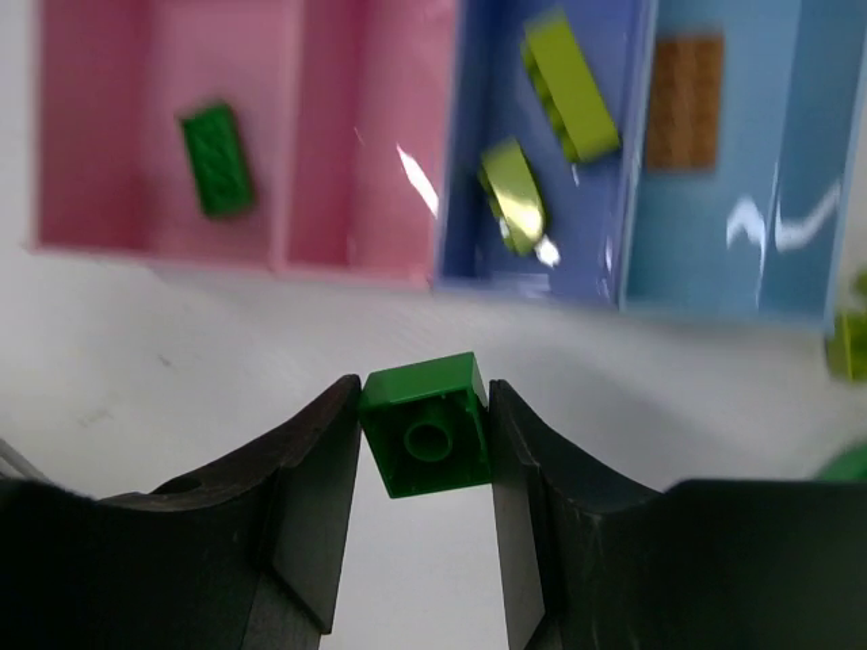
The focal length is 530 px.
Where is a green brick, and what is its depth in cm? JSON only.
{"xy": [423, 409], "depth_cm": 13.7}
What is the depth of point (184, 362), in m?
0.342
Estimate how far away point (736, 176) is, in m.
0.250
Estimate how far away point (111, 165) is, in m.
0.320
